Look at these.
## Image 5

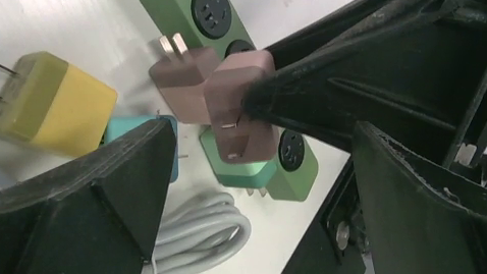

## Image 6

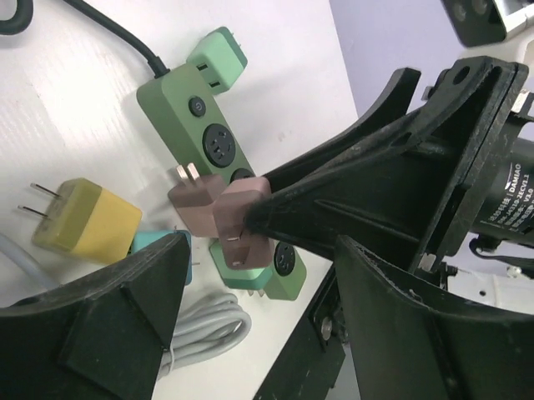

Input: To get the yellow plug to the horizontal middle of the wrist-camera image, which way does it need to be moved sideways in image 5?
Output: Right
